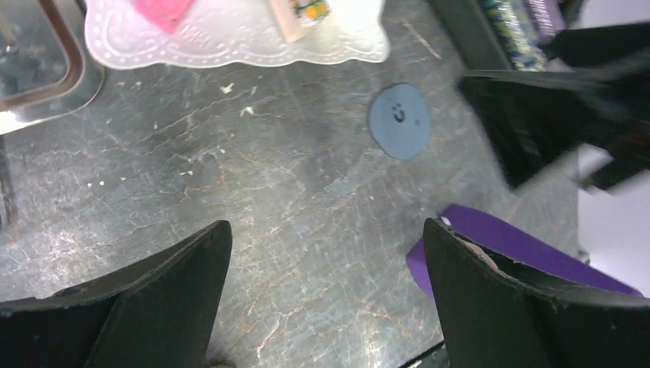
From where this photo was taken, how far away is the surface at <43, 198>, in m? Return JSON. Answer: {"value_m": 0.22}
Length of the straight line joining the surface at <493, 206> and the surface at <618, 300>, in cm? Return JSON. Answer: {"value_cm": 45}
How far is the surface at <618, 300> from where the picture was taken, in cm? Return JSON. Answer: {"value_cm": 6}
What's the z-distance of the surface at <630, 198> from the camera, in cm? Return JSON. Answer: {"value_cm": 56}
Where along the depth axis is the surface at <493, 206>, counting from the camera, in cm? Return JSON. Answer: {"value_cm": 48}
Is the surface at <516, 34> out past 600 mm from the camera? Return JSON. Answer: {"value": false}
